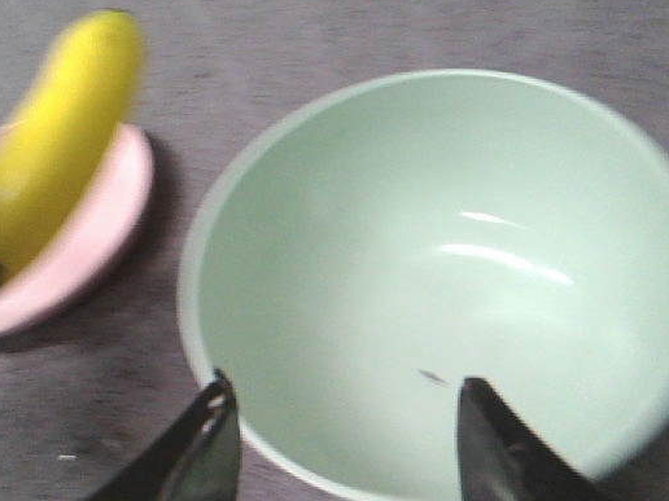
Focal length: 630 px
- pixel [554, 152] z distance from camera (cm): 28.6
- depth reading for pixel [537, 408] (cm): 27.0
- pixel [401, 57] distance from lens (cm): 45.9
- pixel [492, 53] vs pixel [476, 325] farther: pixel [492, 53]
